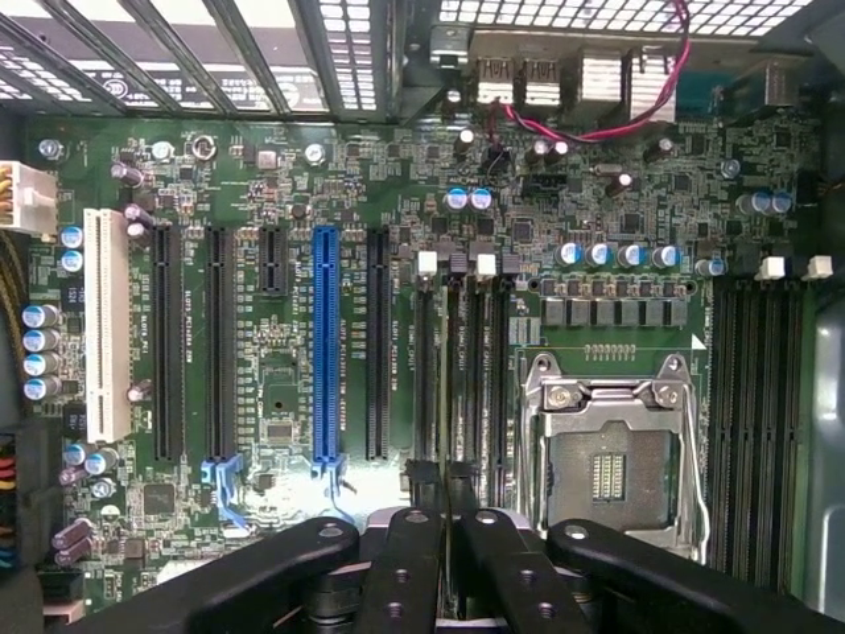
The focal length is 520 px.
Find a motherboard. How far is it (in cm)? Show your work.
Pixel: (306, 316)
Opposite edges: (41, 365), (710, 361)
Apparent size = sqrt((710 - 41)**2 + (365 - 361)**2) = 669 px
Real size ~ 26.6 cm
Depth = focal length * real size / apparent size = 520 * 26.6 / 669 = 20.7 cm
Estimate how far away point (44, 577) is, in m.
0.201
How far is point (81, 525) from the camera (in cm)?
20.1
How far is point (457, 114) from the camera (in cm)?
20.6
